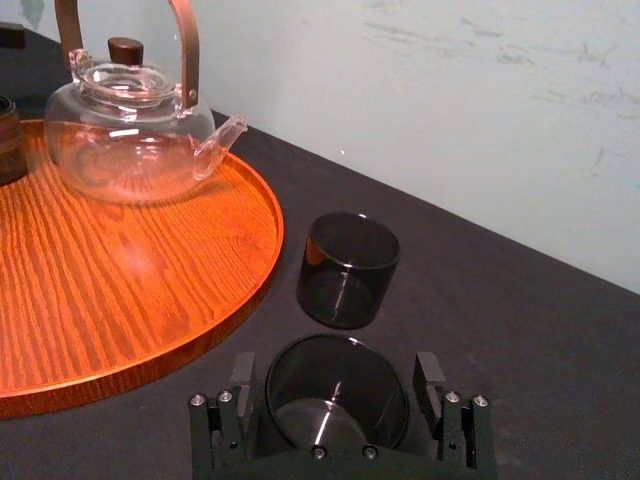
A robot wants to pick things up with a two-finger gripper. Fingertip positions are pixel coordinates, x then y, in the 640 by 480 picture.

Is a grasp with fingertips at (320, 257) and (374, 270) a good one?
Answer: No

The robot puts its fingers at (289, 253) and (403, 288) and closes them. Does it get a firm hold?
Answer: Yes

